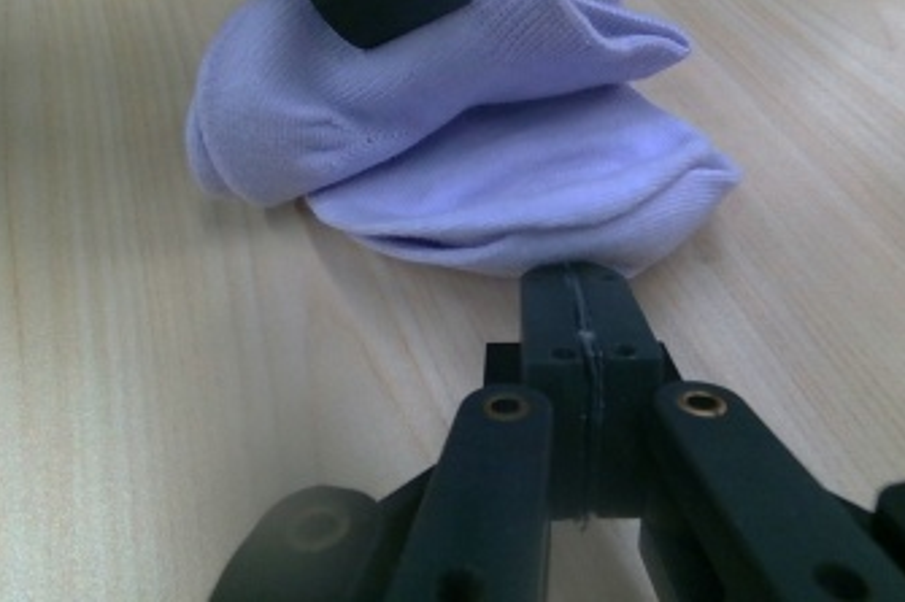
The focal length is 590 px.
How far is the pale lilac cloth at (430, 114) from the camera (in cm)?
11.4
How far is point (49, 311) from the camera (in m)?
0.119
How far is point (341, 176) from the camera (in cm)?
11.3
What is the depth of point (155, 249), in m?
0.128
